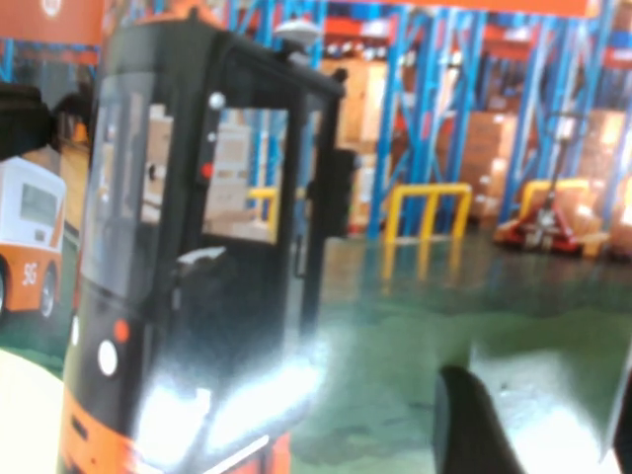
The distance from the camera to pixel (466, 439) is 9 centimeters.
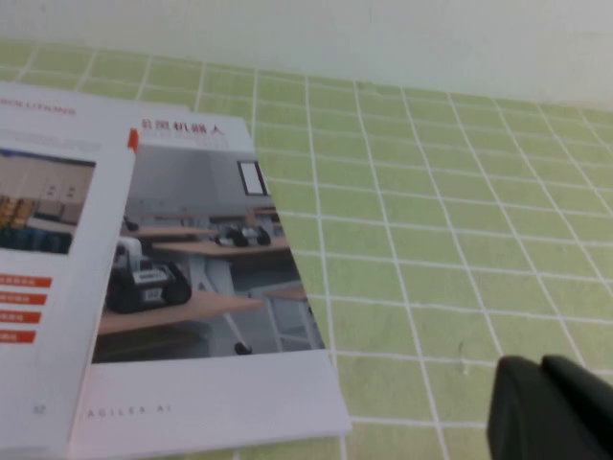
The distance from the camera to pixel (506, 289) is 40 centimeters.
